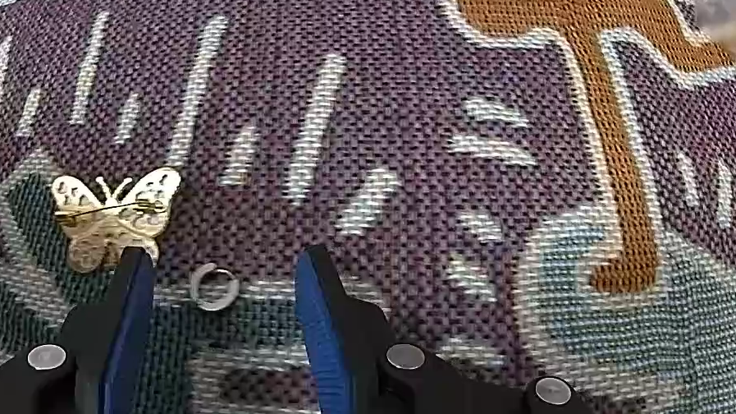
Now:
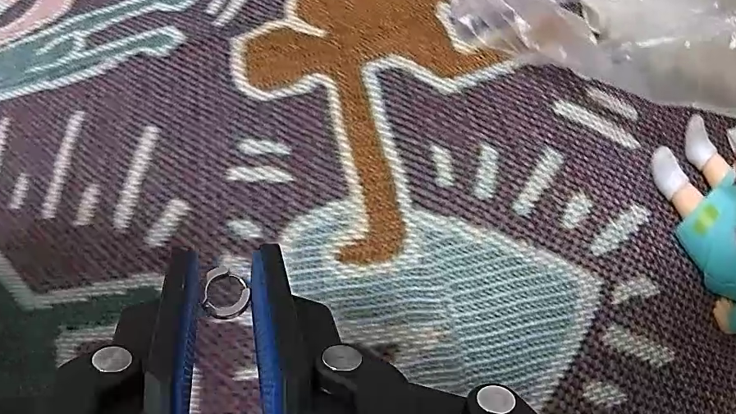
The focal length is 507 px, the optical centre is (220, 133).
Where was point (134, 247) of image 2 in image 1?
[318, 231]
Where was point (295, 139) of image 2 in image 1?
[533, 108]
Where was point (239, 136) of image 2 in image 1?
[462, 91]
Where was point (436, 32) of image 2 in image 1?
[665, 11]
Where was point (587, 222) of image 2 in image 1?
out of view
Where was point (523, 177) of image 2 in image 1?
out of view
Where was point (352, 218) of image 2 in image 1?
[606, 230]
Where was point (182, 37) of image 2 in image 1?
out of view
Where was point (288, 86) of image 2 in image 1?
[516, 36]
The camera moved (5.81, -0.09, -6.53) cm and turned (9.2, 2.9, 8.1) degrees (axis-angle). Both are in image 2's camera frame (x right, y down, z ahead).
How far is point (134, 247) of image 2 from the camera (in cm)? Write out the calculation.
In image 1: (318, 231)
Lens distortion: small
Corrected for the turn = (318, 231) rotated by (-9.2, -2.9, -8.1) degrees = (314, 303)
Disparity in x = 314 − 134 = 180 px
Pixels from centre = 314 − 220 = 94 px
Depth = (focal length × move right − pixels from centre × move ahead) / disparity = (507 × 5.81 − 94 × (-6.53)) / 180 = (2945.67 − (-613.82)) / 180 = 3559.49 / 180 = 19.8 cm
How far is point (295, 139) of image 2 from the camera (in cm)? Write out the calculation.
In image 1: (533, 108)
Lens distortion: too large to triangulate
Depth by eye ≈ 20.3 cm
